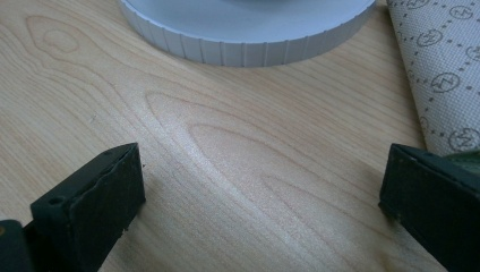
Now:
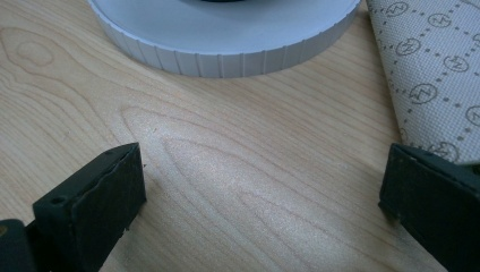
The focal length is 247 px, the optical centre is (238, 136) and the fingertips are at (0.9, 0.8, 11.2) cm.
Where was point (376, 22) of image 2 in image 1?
[396, 15]
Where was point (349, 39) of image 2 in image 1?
[367, 32]
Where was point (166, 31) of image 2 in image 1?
[191, 20]
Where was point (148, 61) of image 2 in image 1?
[172, 50]
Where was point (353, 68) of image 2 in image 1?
[372, 60]
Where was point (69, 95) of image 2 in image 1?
[95, 81]
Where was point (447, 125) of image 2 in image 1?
[470, 112]
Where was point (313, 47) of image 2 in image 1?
[333, 38]
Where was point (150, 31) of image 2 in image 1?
[175, 19]
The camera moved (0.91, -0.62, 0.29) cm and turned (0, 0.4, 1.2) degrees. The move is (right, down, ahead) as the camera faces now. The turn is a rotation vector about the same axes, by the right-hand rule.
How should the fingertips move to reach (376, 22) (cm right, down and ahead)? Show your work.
In image 1: (396, 15)
Lens distortion: small
With the camera's turn undone = (396, 15) rotated by (0, -0.4, -1.2) degrees = (391, 12)
Parallax in x = 391 - 376 = 15 px
Pixels from centre = 391 - 238 = 153 px
Depth = (focal length * move right - pixels from centre * move ahead) / parallax = (247 * 0.91 - 153 * 0.29) / 15 = (224.77 - 44.37) / 15 = 180.4 / 15 = 12.0 cm
Right of the camera = (x - centre x) * depth / focal length = (376 - 238) * 12.0 / 247 = 6.7 cm
Down from the camera = (y - centre y) * depth / focal length = (22 - 136) * 12.0 / 247 = -5.5 cm
From the fingertips = (right, down, depth) - fingertips = (6.7, -5.5, 12.0) - (0.9, 0.8, 11.2) = (5.8, -6.3, 0.8) cm
Would closing now pinch that exact spot? no
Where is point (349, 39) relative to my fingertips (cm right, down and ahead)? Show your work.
In image 1: (367, 32)
Lens distortion: small
With the camera's turn undone = (367, 32) rotated by (0, -0.4, -1.2) degrees = (363, 30)
Parallax in x = 363 - 349 = 14 px
Pixels from centre = 363 - 238 = 125 px
Depth = (focal length * move right - pixels from centre * move ahead) / parallax = (247 * 0.91 - 125 * 0.29) / 14 = (224.77 - 36.25) / 14 = 188.52 / 14 = 13.5 cm
Right of the camera = (x - centre x) * depth / focal length = (349 - 238) * 13.5 / 247 = 6.1 cm
Down from the camera = (y - centre y) * depth / focal length = (39 - 136) * 13.5 / 247 = -5.3 cm
From the fingertips = (right, down, depth) - fingertips = (6.1, -5.3, 13.5) - (0.9, 0.8, 11.2) = (5.2, -6.1, 2.3) cm
Would closing now pinch that exact spot? no
